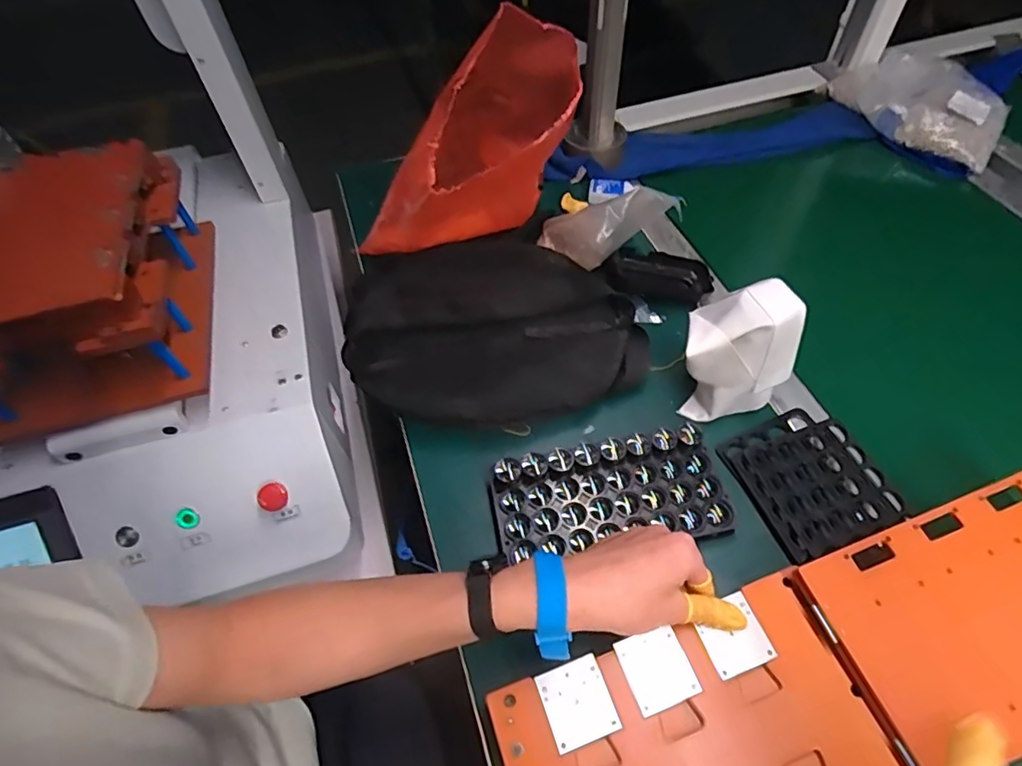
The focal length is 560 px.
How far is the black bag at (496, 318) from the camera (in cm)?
58.8
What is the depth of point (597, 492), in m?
0.461
